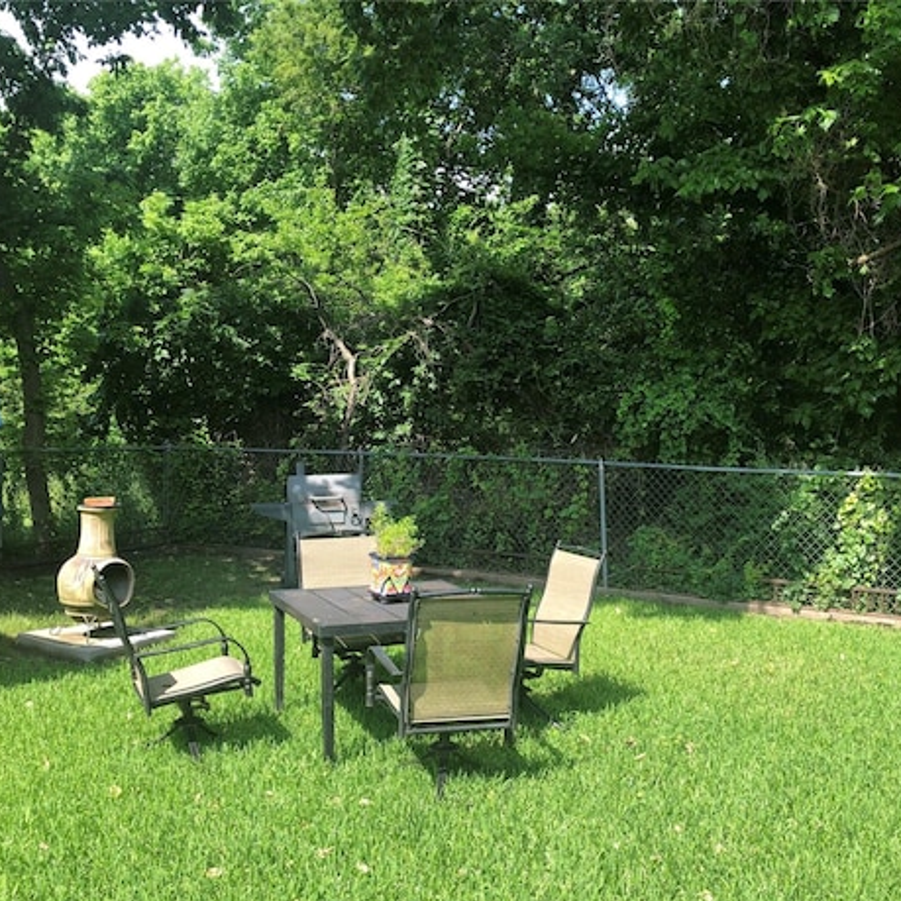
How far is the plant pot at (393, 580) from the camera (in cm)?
483.6
